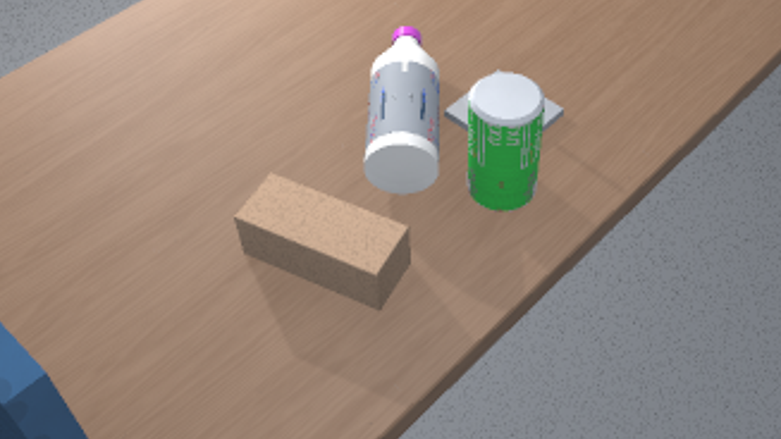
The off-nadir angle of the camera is 39°.
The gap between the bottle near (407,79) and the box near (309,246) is 5.3 cm.
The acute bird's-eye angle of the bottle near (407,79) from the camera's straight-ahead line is 6°.
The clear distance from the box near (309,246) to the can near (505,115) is 9.0 cm.
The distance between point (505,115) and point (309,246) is 19.8 cm.
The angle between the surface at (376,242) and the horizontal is 0°.
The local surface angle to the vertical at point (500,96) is 90°.
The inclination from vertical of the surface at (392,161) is 0°.
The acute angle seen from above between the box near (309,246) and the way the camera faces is 58°.
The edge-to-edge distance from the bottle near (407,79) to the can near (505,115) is 2.7 cm.
